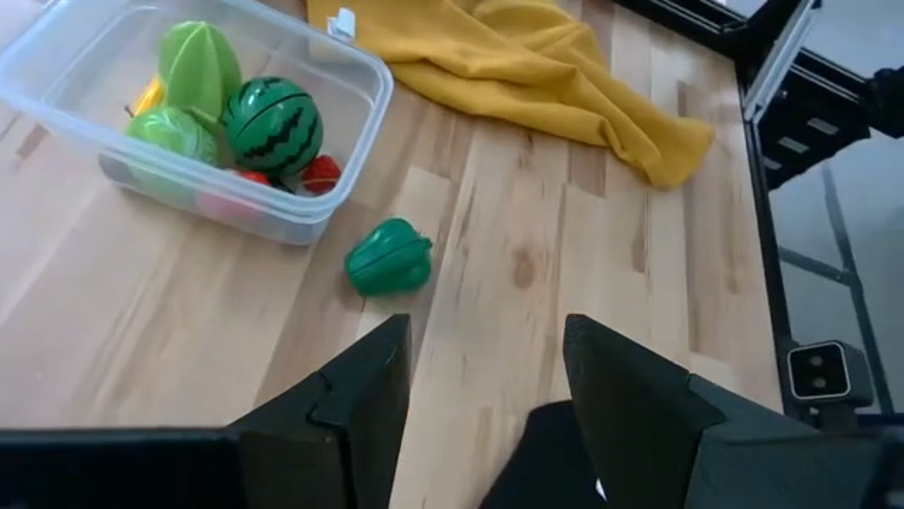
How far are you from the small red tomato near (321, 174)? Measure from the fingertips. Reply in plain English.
I estimate 24.3 cm.
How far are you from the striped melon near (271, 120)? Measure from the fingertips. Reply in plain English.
I estimate 22.8 cm.
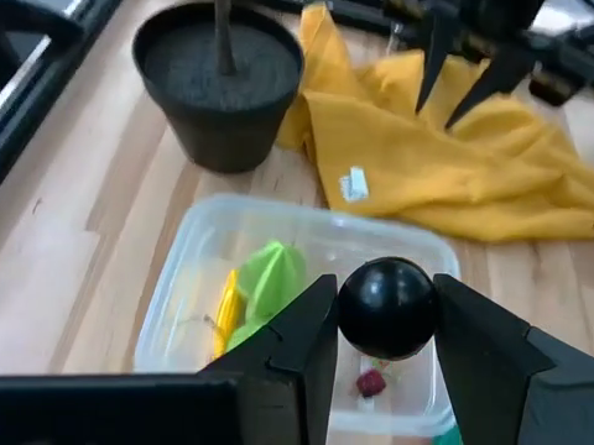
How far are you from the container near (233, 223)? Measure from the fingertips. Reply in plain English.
I estimate 17.9 cm.
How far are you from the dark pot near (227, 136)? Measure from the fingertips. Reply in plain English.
I estimate 23.1 cm.
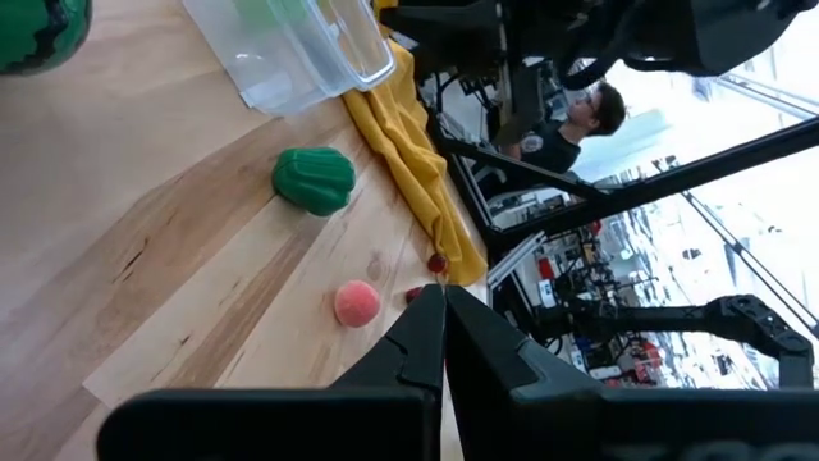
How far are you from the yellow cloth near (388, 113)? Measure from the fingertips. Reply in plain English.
I estimate 43.1 cm.
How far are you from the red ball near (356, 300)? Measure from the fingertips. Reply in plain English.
I estimate 20.1 cm.
